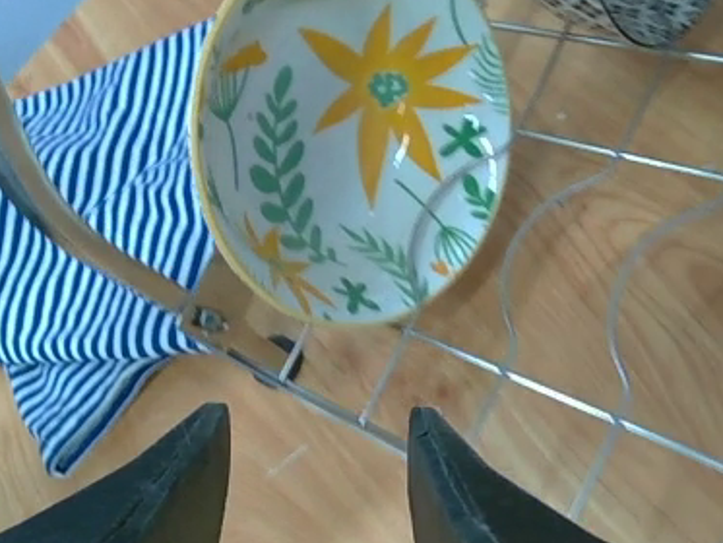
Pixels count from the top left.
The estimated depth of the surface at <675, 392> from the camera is 25.7 centimeters.
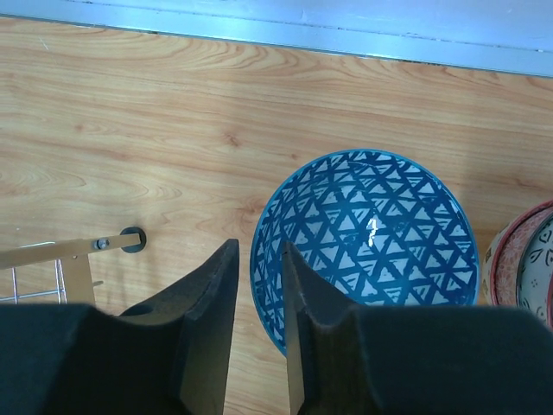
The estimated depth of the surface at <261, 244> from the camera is 16.0 centimeters.
